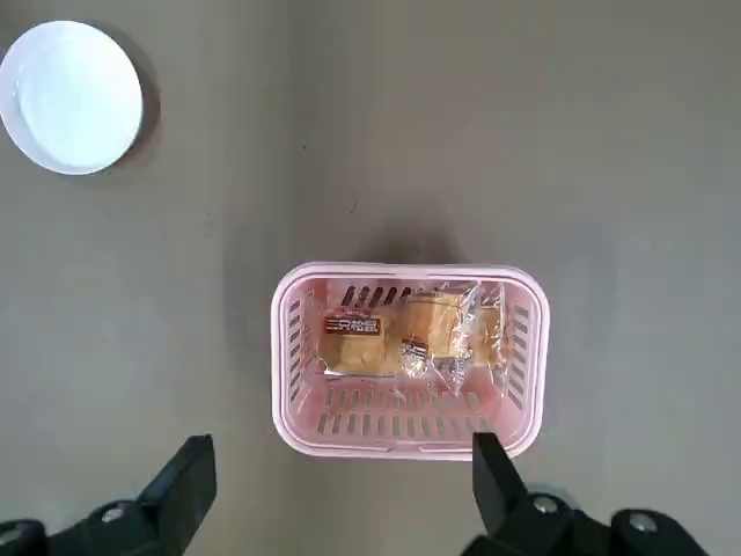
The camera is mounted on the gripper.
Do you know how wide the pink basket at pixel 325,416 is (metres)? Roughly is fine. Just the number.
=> 0.28
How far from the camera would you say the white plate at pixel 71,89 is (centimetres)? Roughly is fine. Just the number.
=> 57
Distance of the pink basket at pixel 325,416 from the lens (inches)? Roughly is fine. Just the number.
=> 20
